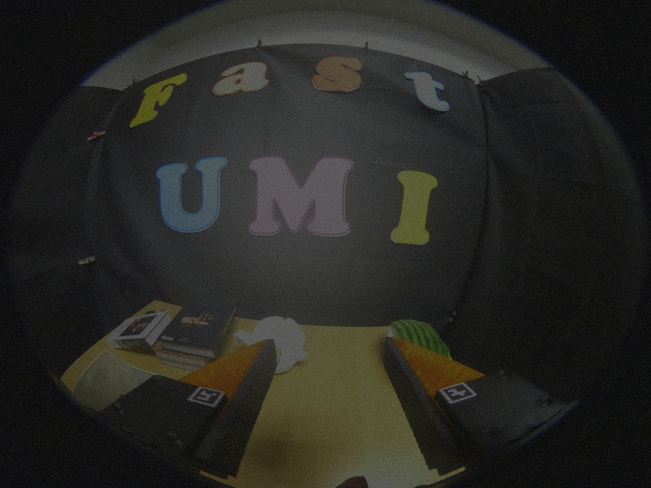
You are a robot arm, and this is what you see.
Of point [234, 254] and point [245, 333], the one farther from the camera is point [234, 254].
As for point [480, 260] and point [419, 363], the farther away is point [480, 260].
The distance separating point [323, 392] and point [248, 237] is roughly 0.61 m.
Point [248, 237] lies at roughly 0.76 m from the camera.
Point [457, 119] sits 0.67 m from the camera.
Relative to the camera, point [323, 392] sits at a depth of 0.40 m.
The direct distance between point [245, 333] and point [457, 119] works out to 1.16 m.
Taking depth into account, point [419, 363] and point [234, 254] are 0.77 m apart.
